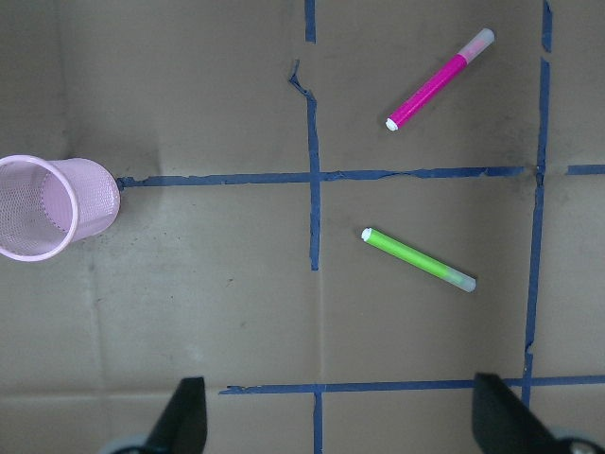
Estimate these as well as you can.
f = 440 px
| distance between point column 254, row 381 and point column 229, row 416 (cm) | 5.3 |
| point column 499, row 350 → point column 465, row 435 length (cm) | 11.0 |
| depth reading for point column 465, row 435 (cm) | 50.6 |
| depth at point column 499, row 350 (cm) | 48.9 |
